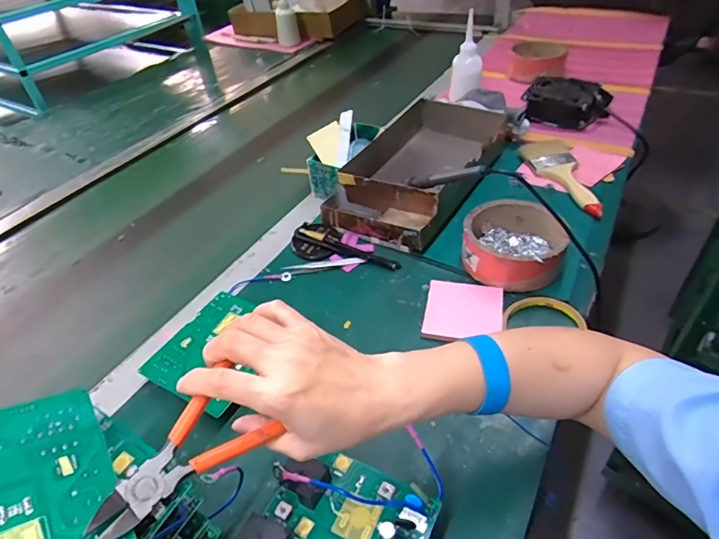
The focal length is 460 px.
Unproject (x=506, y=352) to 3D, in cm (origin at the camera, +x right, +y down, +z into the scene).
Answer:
(10.5, 5.9, 32.6)

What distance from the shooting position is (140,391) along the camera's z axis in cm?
48.3

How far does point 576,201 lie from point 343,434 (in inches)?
21.76

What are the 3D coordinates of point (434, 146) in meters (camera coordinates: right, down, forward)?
(0.124, -0.204, 0.754)

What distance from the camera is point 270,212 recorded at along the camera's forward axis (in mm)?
713

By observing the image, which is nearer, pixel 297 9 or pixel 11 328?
pixel 11 328

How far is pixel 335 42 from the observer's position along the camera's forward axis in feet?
4.34

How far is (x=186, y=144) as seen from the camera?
0.92 m

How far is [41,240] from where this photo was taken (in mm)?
714

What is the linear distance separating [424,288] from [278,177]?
37.2cm

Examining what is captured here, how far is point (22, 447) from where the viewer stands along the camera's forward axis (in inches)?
9.80

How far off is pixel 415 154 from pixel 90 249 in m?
0.53

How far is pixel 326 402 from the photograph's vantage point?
0.857ft

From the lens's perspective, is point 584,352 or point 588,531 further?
point 588,531

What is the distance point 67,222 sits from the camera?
74.4cm

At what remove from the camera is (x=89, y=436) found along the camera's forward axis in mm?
265

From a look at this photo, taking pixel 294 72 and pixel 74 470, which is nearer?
pixel 74 470

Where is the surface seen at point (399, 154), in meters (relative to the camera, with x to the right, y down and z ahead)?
(0.068, -0.196, 0.777)

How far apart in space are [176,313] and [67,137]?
0.67 meters

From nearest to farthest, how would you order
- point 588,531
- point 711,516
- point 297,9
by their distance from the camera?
1. point 711,516
2. point 588,531
3. point 297,9

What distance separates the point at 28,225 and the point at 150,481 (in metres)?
0.69

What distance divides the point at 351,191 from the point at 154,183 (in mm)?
395

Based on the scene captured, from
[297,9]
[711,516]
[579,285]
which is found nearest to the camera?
[711,516]
